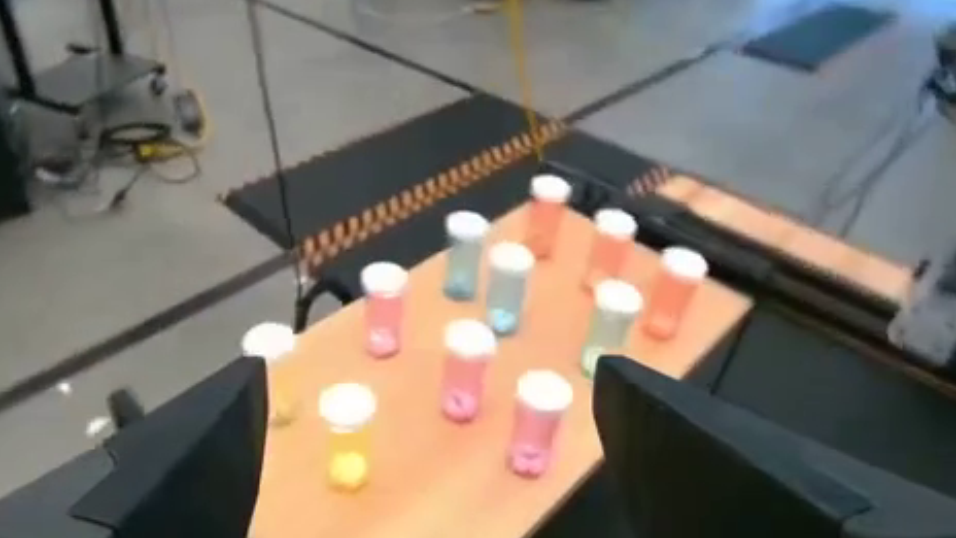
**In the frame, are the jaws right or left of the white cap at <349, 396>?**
right

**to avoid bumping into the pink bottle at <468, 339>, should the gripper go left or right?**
left

